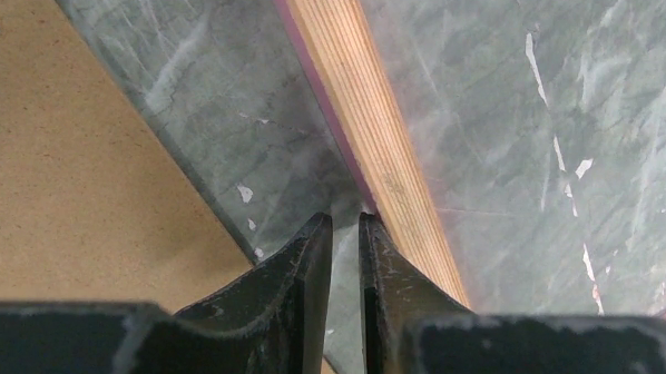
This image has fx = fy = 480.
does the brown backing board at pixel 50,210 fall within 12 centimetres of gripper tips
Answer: Yep.
